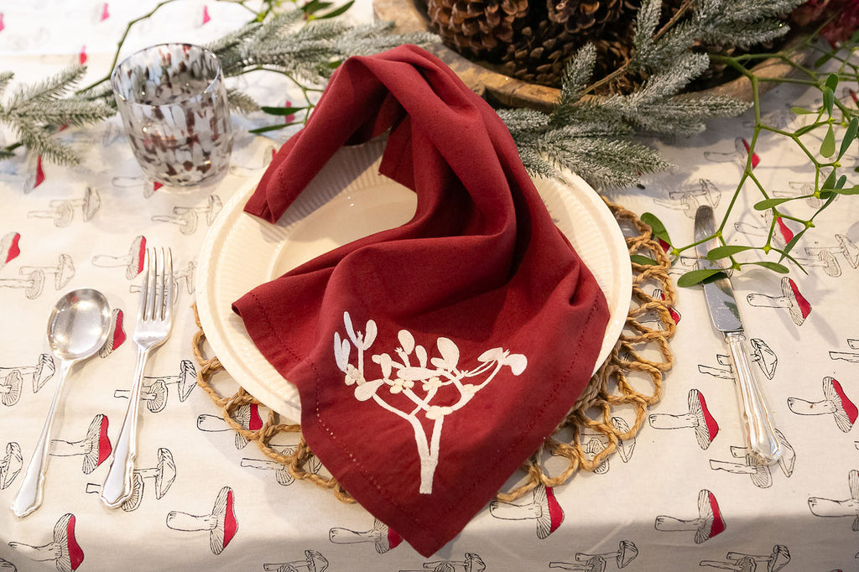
Q1. Before I go further, how long is the white ceramic plate at 344,223?
[A] 191 mm
[B] 292 mm
A1. B

Q2. the red napkin at 425,303 how wide
[A] 311 mm
[B] 566 mm
A2. A

Q3. If I'm looking through this camera, how far away is the white ceramic plate at 344,223?
[A] 593 mm
[B] 901 mm
[C] 1367 mm
A3. A

